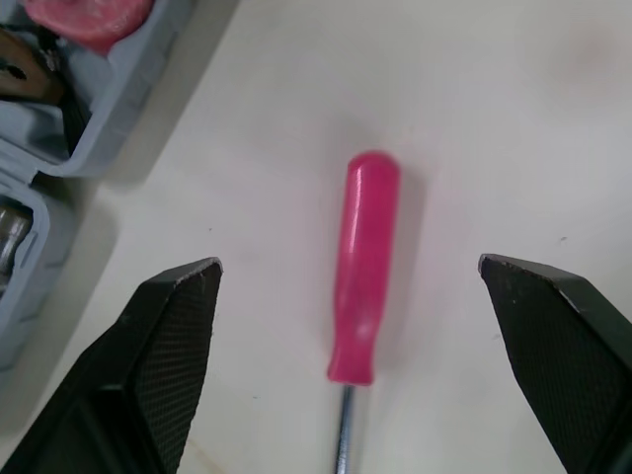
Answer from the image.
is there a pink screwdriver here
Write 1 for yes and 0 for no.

1

